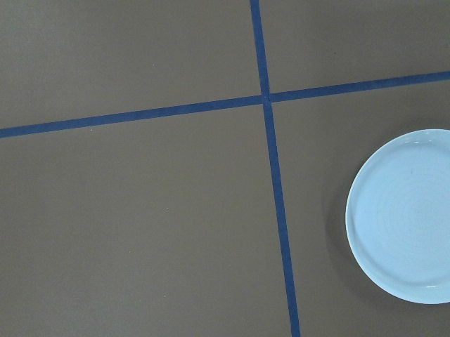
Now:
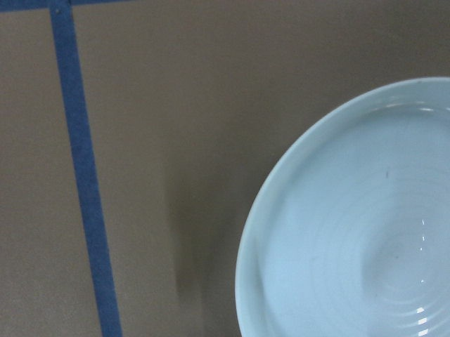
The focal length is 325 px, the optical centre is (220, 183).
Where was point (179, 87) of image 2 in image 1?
[315, 135]
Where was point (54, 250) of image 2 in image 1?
[258, 206]
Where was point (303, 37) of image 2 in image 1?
[368, 113]
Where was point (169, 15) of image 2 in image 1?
[311, 105]
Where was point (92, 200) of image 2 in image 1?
[277, 184]
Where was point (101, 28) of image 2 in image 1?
[283, 110]
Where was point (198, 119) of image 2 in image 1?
[323, 148]
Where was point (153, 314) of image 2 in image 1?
[301, 237]
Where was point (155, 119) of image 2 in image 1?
[305, 149]
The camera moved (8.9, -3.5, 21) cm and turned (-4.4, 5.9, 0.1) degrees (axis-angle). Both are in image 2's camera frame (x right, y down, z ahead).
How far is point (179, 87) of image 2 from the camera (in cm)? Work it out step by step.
Same point in image 1: (315, 135)
Lens distortion: small
With the camera's turn undone = (315, 135) rotated by (4.4, -5.9, -0.1) degrees = (281, 110)
Shift in x = 281 - 179 = 102 px
Pixels from centre = 281 - 220 = 61 px
Depth = (focal length · move right - pixels from centre · move ahead) / shift = (325 · 8.9 - 61 · 21) / 102 = (2892.5 - 1281) / 102 = 1611.5 / 102 = 15.8 cm
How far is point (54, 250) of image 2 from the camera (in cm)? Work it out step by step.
Same point in image 1: (258, 206)
Lens distortion: small
With the camera's turn undone = (258, 206) rotated by (4.4, -5.9, -0.1) degrees = (224, 181)
Shift in x = 224 - 54 = 170 px
Pixels from centre = 224 - 220 = 4 px
Depth = (focal length · move right - pixels from centre · move ahead) / shift = (325 · 8.9 - 4 · 21) / 170 = (2892.5 - 84) / 170 = 2808.5 / 170 = 16.5 cm
